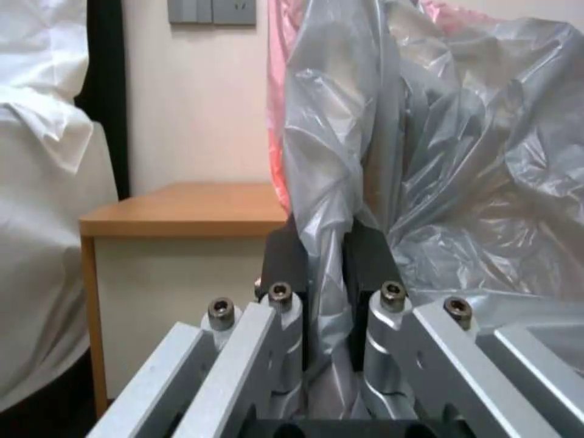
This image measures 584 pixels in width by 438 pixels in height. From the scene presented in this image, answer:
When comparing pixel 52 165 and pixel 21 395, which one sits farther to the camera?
pixel 52 165

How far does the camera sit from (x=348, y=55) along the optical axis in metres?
0.118

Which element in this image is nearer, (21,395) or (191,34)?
(21,395)

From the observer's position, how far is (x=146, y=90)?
0.609 metres

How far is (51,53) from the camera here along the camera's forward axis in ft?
1.424

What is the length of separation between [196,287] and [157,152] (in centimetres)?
38.4

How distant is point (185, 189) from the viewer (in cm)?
52.9

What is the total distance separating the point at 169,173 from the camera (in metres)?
0.634

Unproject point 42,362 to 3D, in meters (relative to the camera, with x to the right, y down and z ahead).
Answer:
(-0.281, 0.123, 0.337)

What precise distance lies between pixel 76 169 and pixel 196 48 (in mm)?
309

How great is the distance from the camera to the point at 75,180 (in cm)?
41.4

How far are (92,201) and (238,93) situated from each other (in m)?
0.309

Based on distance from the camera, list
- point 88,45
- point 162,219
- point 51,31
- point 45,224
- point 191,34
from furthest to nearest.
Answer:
point 191,34 > point 88,45 > point 51,31 > point 45,224 > point 162,219

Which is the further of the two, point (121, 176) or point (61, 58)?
point (121, 176)

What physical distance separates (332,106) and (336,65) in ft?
0.041

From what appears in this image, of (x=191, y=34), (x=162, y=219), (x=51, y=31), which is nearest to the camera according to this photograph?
(x=162, y=219)

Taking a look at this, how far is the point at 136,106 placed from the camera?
0.612 m

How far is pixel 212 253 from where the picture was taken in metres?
0.320

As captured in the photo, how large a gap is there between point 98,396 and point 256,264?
21.6 centimetres

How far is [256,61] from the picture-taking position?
0.616 m

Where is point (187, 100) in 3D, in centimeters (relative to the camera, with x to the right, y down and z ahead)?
(-21.3, -18.0, 61.7)

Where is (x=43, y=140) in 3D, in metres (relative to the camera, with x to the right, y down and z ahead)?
(-0.296, -0.068, 0.357)
